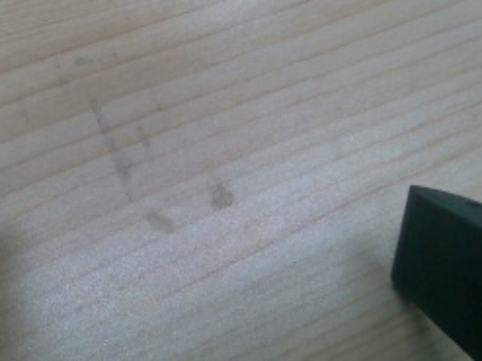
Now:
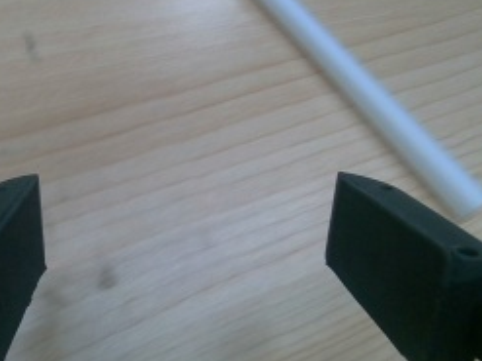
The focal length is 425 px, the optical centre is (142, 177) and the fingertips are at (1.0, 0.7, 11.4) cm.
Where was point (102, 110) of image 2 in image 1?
[190, 9]
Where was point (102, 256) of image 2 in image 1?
[213, 170]
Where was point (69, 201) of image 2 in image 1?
[164, 111]
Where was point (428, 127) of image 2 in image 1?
out of view
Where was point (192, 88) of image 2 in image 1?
out of view
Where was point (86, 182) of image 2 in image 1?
[182, 89]
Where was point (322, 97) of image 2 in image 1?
out of view
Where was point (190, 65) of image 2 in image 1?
out of view
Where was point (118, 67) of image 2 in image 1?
out of view
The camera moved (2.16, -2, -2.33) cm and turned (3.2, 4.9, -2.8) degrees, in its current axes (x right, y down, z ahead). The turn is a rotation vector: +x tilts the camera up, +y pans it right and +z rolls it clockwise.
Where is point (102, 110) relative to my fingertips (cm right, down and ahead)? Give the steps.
Match in image 1: (190, 9)
Lens distortion: small
Corrected for the turn = (190, 9) rotated by (-3.2, -4.9, 2.8) degrees = (160, 38)
Shift in y = 38 - 110 = -72 px
Pixels from centre = 38 - 177 = -139 px
Depth = (focal length * move down - pixels from centre * move ahead) / shift = (425 * (-2) - (-139) * (-2.33)) / (-72) = (-850 - 323.87) / (-72) = -1173.87 / (-72) = 16.3 cm
Right of the camera = (x - centre x) * depth / focal length = (102 - 142) * 16.3 / 425 = -1.5 cm
Down from the camera = (y - centre y) * depth / focal length = (110 - 177) * 16.3 / 425 = -2.6 cm
Offset = (right, down, depth) - fingertips = (-1.5, -2.6, 16.3) - (1.0, 0.7, 11.4) = (-2.5, -3.3, 4.9) cm
Is that point where the fingertips would close? no
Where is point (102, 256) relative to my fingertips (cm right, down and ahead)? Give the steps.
Match in image 1: (213, 170)
Lens distortion: small
Corrected for the turn = (213, 170) rotated by (-3.2, -4.9, 2.8) degrees = (176, 196)
Shift in x = 176 - 102 = 74 px
Pixels from centre = 176 - 142 = 34 px
Depth = (focal length * move right - pixels from centre * move ahead) / shift = (425 * 2.16 - 34 * (-2.33)) / 74 = (918 - (-79.22)) / 74 = 997.22 / 74 = 13.5 cm
Right of the camera = (x - centre x) * depth / focal length = (102 - 142) * 13.5 / 425 = -1.3 cm
Down from the camera = (y - centre y) * depth / focal length = (256 - 177) * 13.5 / 425 = 2.5 cm
Offset = (right, down, depth) - fingertips = (-1.3, 2.5, 13.5) - (1.0, 0.7, 11.4) = (-2.3, 1.8, 2.1) cm
Is that point where the fingertips would close? no
